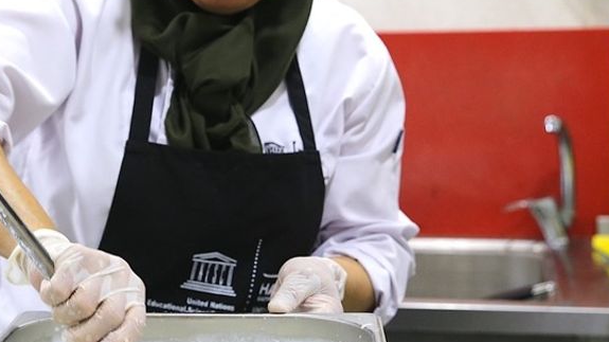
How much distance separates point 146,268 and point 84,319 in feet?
1.61

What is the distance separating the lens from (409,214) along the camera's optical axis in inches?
109

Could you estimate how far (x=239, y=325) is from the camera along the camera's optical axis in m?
1.23

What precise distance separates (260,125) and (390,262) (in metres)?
0.26

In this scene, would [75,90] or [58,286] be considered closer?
[58,286]

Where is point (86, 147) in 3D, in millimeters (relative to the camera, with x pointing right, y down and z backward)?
(-295, -31, -1600)

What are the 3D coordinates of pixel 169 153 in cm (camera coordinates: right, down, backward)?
(-18, -2, -160)

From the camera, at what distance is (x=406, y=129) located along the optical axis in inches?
108

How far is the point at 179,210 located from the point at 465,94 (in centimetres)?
124

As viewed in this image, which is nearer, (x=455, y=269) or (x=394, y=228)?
(x=394, y=228)

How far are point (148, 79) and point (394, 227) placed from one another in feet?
1.36

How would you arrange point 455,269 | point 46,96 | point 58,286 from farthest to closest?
point 455,269 → point 46,96 → point 58,286

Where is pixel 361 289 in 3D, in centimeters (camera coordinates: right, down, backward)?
(8, 16, -163)

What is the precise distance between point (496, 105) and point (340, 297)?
1.28 metres

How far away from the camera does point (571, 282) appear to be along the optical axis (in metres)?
2.35

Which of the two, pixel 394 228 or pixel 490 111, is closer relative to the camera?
pixel 394 228

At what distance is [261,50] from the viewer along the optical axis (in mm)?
1673

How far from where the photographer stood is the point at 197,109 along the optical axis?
1640 millimetres

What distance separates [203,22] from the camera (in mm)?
1630

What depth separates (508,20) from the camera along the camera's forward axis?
2721mm

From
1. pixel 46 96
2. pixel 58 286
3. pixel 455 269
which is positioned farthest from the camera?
pixel 455 269

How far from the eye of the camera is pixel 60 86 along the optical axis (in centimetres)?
158

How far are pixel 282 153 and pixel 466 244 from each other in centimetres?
114
